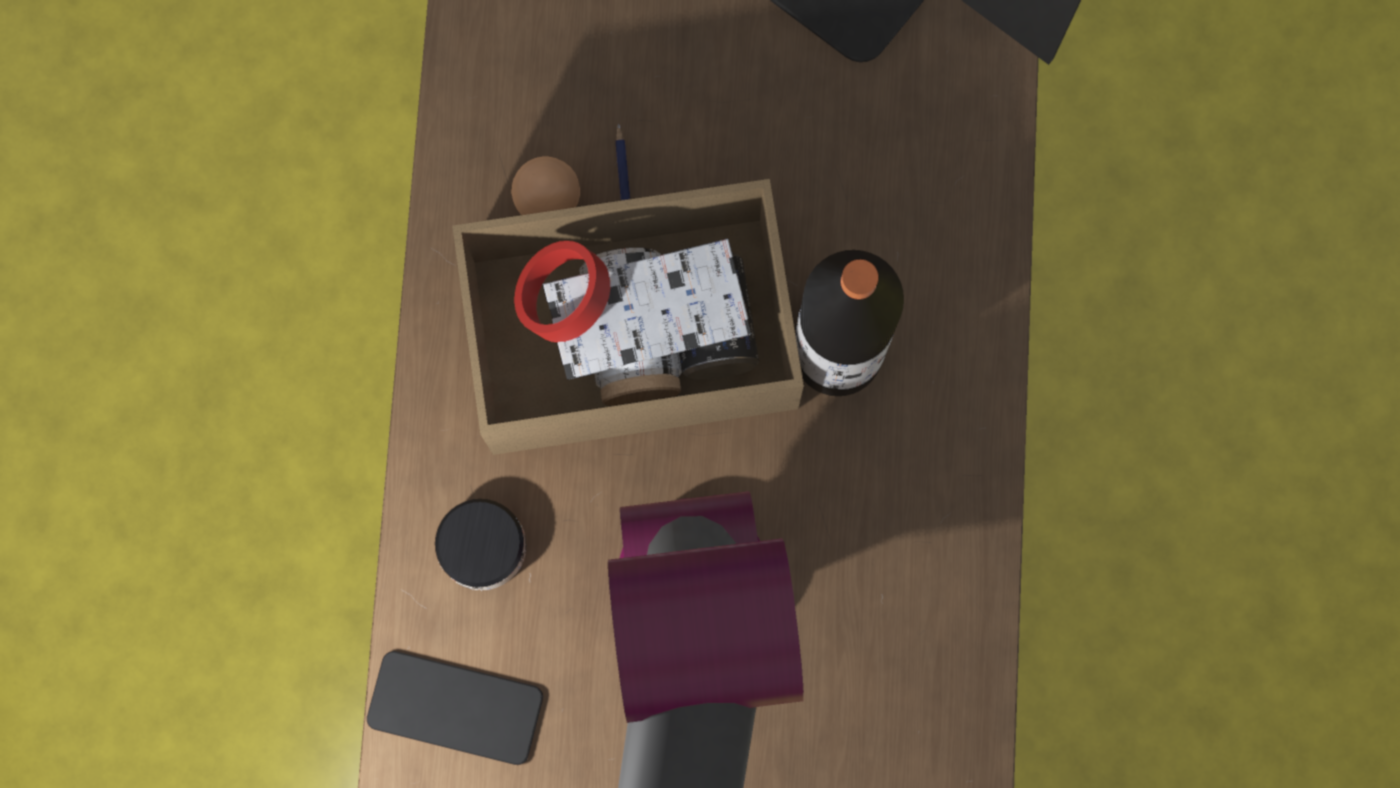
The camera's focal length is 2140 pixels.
Query: nearer the camera? the phone at x=455, y=708 or pixel x=1211, y=709
A. pixel x=1211, y=709 B. the phone at x=455, y=708
Result: B. the phone at x=455, y=708
Query: the depth at the pen at x=622, y=166?
A. 2.1 metres B. 1.1 metres
Result: A. 2.1 metres
Query: In this picture, how far from the camera is the can at x=480, y=544?
A. 1.0 metres B. 2.0 metres
Result: B. 2.0 metres
